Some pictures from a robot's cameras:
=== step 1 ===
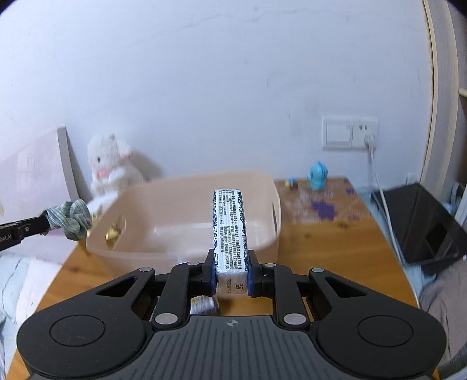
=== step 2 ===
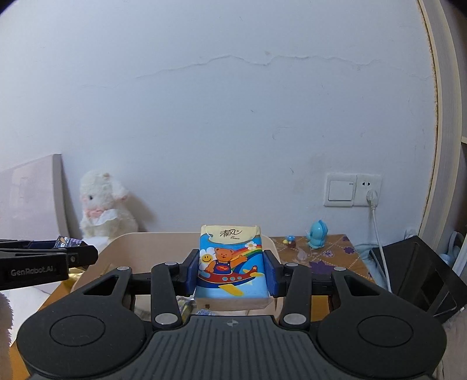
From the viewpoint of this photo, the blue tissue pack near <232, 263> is 127 millimetres away.
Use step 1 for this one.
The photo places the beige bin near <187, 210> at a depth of 453 millimetres.
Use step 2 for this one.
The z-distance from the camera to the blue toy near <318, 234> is 499 millimetres.
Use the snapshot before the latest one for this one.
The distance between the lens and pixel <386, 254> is 327 millimetres.
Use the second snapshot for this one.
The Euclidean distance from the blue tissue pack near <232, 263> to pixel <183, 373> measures 91 millimetres.
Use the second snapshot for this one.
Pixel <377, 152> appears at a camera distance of 475 millimetres.
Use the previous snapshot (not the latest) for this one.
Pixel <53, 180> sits 566 millimetres from the camera.
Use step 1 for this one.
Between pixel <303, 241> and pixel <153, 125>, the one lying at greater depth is pixel <153, 125>.
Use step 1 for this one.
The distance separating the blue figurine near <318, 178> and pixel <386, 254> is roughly 263 millimetres.
